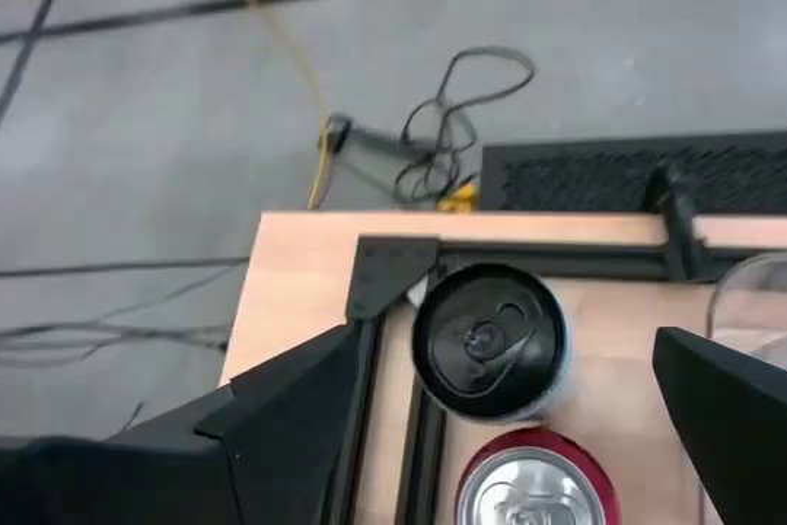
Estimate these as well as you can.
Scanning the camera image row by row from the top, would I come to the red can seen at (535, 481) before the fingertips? no
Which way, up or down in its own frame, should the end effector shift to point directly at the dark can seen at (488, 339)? down
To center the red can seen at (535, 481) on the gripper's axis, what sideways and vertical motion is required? 1.7 centimetres right, 8.0 centimetres down
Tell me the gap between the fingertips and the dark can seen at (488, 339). 5.4 centimetres
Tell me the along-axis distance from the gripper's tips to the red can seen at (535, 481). 4.1 centimetres
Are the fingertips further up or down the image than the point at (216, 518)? up
